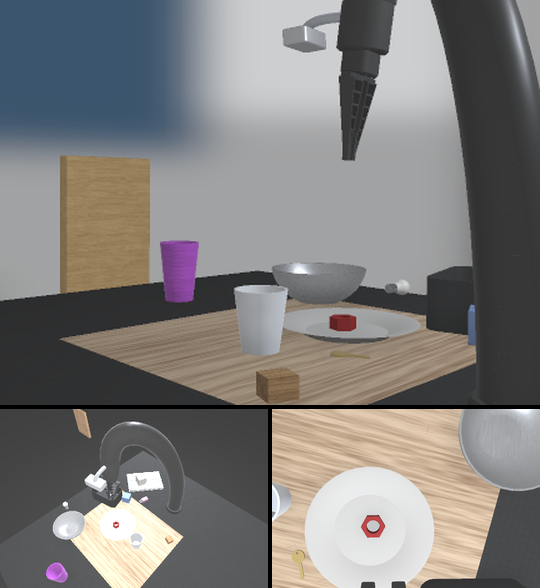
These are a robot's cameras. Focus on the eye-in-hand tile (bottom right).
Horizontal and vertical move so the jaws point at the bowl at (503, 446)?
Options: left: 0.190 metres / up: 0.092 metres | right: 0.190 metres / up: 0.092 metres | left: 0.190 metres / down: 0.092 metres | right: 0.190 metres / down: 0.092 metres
right: 0.190 metres / up: 0.092 metres
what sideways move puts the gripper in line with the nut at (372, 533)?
Left: 0.016 metres.
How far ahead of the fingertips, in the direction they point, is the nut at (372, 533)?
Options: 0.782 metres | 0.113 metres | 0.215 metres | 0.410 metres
0.215 metres
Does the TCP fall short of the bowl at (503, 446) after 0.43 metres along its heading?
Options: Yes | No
No
